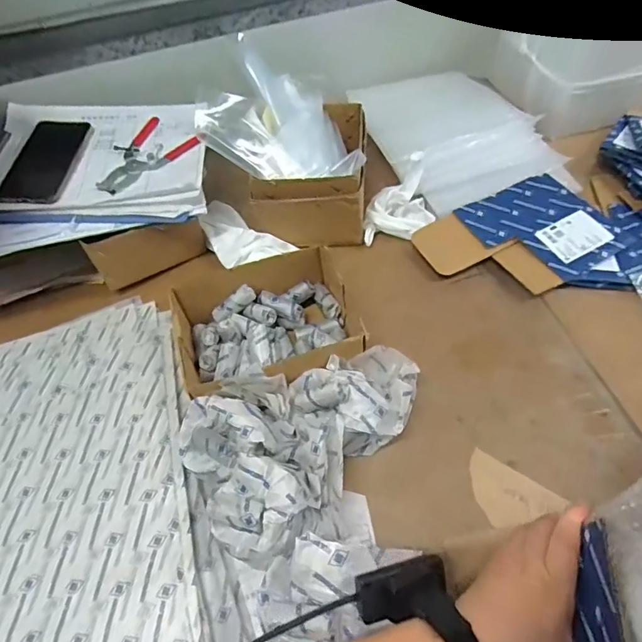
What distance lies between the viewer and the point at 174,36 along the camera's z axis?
0.719 metres

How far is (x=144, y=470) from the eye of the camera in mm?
507

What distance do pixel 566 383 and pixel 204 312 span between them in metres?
0.441

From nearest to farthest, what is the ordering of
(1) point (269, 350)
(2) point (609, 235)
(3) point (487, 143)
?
1. (1) point (269, 350)
2. (2) point (609, 235)
3. (3) point (487, 143)

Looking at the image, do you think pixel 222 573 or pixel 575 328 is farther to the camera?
pixel 575 328

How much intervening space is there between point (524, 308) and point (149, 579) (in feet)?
1.687

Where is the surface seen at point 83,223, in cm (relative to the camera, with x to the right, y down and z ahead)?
(-30.4, -12.4, 60.6)

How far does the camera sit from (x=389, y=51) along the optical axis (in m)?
0.817

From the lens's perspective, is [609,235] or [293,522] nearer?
[293,522]

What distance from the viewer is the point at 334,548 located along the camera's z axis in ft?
1.263

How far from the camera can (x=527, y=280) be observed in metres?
0.604

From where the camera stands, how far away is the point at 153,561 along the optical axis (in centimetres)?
45.5

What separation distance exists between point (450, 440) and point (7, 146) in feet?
2.349

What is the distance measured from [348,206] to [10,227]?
43.3cm

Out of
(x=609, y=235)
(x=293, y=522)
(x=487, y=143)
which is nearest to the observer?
(x=293, y=522)

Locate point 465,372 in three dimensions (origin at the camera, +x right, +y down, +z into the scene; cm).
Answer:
(16.9, 6.1, 55.7)

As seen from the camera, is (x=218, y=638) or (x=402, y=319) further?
(x=402, y=319)

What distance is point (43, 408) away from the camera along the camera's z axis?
22.30 inches

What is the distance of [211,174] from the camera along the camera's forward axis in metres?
0.809

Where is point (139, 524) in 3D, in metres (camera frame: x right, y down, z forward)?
(-0.182, 0.205, 0.477)

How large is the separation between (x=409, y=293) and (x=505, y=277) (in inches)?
5.00

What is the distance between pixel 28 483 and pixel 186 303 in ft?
0.857

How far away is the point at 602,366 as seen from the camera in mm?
580
